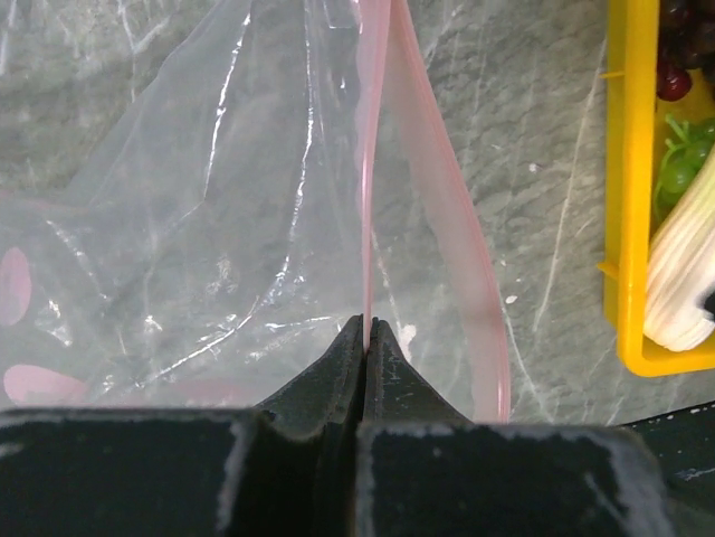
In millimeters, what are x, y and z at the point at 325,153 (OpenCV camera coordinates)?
(-20, -75, 319)

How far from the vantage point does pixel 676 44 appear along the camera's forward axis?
25.7 centimetres

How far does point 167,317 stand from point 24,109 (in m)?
0.158

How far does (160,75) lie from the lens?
0.306m

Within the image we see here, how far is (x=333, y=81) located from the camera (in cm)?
30.5

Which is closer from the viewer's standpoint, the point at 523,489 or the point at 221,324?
the point at 523,489

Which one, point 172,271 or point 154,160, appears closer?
point 154,160

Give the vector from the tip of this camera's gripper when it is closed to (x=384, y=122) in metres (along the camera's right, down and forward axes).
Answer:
(0.014, -0.113, 0.163)

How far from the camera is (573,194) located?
32.3cm

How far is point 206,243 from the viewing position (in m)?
0.338

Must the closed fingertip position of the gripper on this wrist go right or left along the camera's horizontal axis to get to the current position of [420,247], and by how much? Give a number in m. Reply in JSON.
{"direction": "right", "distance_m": 0.040}

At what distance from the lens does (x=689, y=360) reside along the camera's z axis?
292mm

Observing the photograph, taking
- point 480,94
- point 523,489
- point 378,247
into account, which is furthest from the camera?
point 378,247

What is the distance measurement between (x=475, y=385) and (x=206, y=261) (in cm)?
22.0

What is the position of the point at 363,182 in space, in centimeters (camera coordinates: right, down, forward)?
(0.5, -5.7, 32.4)

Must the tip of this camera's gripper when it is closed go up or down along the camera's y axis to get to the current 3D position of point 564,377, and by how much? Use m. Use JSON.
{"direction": "down", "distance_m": 0.067}

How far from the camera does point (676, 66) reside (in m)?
0.268

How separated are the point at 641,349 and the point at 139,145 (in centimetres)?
34.6

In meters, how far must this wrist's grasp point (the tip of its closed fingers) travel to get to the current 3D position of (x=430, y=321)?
0.211

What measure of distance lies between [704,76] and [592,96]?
0.063 m

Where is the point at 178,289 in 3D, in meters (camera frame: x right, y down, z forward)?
(-0.126, 0.015, 0.348)

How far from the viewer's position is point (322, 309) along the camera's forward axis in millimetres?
351

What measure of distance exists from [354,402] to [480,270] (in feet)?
0.880

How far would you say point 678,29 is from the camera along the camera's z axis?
251 mm

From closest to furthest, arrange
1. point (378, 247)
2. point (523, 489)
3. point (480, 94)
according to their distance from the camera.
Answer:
point (523, 489) < point (480, 94) < point (378, 247)

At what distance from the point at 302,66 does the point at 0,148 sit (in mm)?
200
